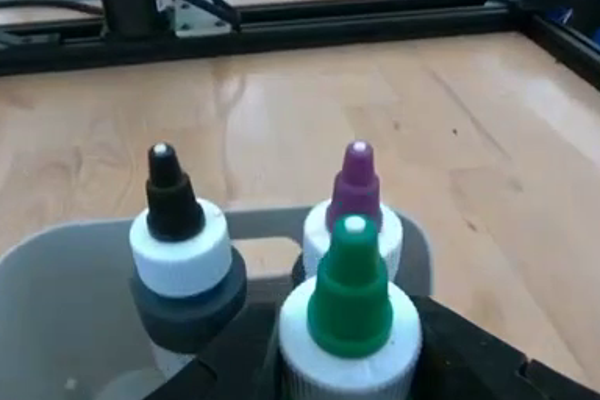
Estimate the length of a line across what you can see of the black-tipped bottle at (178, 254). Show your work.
Physical size ≈ 2.7 cm
Endpoints: (135, 270), (228, 237)
Apparent size = sqrt((228 - 135)^2 + (270 - 237)^2) = 99 px
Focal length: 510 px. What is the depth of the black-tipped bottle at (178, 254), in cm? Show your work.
Depth = focal length * physical size / apparent size = 510 * 2.7 / 99 = 13.9 cm
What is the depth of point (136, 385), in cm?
20.9
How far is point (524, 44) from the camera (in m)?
0.47
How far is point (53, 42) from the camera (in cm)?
43.1
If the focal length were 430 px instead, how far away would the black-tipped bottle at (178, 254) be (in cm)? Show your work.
Depth = focal length * physical size / apparent size = 430 * 2.7 / 99 = 11.7 cm
